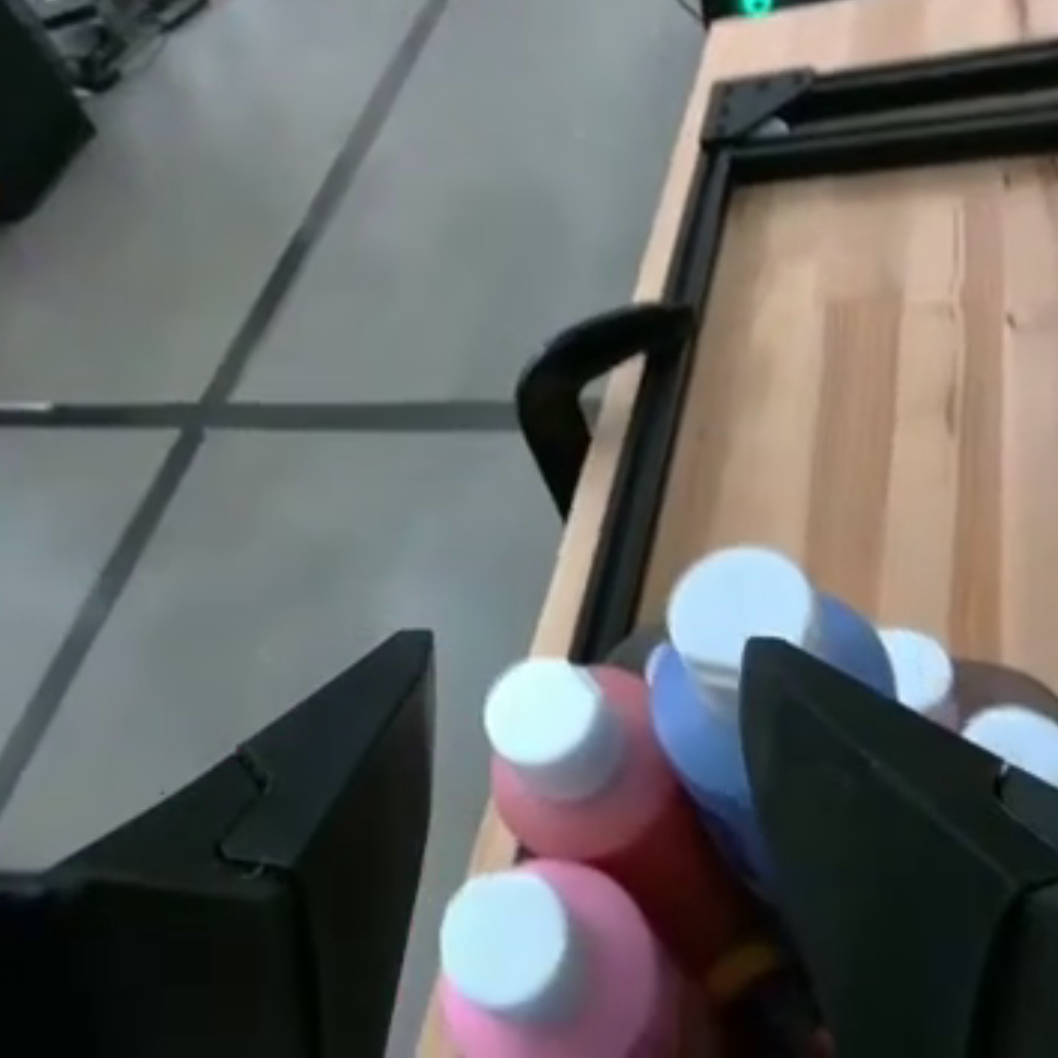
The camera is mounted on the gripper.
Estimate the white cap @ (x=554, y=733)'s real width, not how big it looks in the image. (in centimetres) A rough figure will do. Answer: Roughly 3 centimetres.
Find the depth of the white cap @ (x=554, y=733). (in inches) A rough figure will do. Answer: Roughly 8 inches.
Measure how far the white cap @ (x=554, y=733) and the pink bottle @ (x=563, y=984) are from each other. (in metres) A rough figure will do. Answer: Roughly 0.05 metres.
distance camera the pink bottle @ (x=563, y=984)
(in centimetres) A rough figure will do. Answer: Roughly 18 centimetres.
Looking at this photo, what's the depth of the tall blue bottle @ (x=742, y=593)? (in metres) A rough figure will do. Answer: Roughly 0.18 metres.
